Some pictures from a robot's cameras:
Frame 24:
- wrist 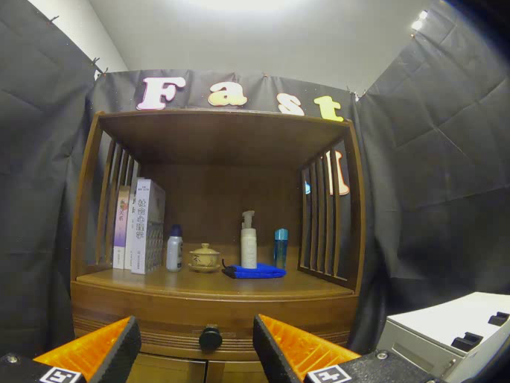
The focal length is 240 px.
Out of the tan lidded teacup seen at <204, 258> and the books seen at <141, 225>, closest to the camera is the books.
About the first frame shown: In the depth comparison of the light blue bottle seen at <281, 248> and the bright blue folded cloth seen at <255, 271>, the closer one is the bright blue folded cloth.
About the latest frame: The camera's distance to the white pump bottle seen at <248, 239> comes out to 0.652 m.
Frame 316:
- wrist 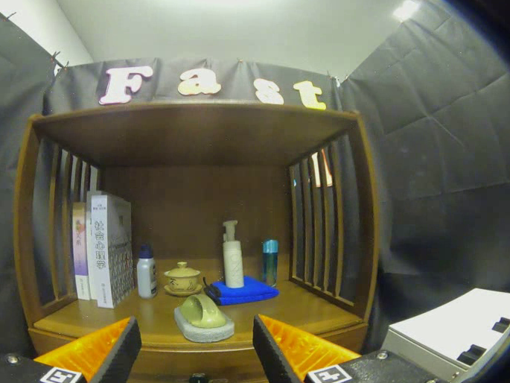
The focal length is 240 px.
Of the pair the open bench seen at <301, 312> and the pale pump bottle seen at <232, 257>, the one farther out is the pale pump bottle.
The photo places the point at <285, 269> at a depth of 0.661 m.
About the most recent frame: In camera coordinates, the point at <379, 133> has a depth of 1.225 m.
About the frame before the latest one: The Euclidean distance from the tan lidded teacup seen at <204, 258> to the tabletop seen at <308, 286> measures 0.270 m.
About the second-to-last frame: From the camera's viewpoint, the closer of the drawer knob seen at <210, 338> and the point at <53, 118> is the drawer knob seen at <210, 338>.
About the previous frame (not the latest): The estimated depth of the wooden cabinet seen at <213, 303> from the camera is 0.350 m.
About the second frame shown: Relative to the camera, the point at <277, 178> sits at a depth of 0.703 m.
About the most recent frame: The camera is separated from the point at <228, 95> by 1.260 m.
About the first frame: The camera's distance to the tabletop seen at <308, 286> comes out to 0.474 m.
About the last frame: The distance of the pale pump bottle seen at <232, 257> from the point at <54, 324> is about 0.408 m.
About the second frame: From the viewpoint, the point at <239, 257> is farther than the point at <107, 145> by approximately 0.131 m.
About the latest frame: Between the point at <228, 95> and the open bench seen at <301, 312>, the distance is 1.243 m.
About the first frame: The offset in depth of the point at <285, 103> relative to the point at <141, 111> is 1.030 m.
